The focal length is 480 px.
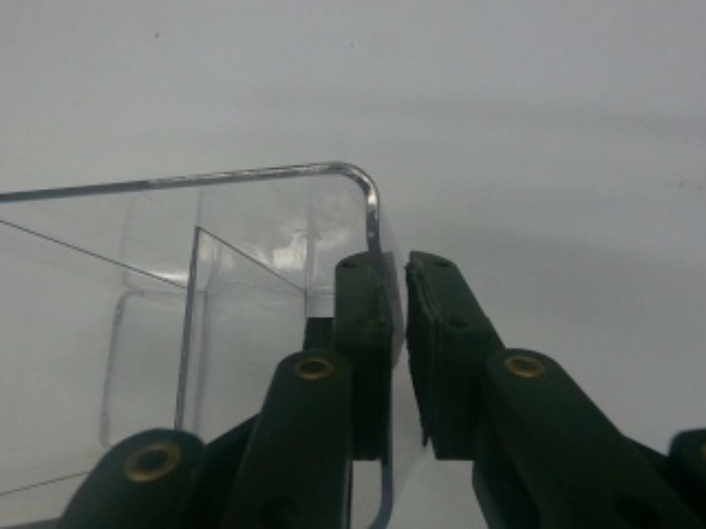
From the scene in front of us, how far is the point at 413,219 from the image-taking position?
0.18 metres

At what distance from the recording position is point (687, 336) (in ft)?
0.51

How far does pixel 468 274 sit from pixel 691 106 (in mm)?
99

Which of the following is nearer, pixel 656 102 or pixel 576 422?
pixel 576 422

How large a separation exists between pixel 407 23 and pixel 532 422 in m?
0.19

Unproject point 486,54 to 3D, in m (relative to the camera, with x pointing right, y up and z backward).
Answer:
(0.054, 0.085, -0.193)

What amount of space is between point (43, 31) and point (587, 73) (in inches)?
10.68

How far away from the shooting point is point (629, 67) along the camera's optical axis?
17.9cm

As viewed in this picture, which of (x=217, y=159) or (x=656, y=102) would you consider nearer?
(x=656, y=102)

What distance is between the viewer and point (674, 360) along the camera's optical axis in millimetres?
153

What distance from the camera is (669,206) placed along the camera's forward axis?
0.16 m

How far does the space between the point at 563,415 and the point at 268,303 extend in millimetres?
134

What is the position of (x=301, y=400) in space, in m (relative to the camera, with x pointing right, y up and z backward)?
(-0.007, -0.019, -0.066)

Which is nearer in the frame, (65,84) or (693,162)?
(693,162)

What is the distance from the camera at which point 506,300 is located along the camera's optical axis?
16.8 cm

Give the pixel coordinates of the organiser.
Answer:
[104, 331]

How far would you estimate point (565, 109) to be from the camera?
0.592 ft

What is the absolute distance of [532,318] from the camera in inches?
6.50
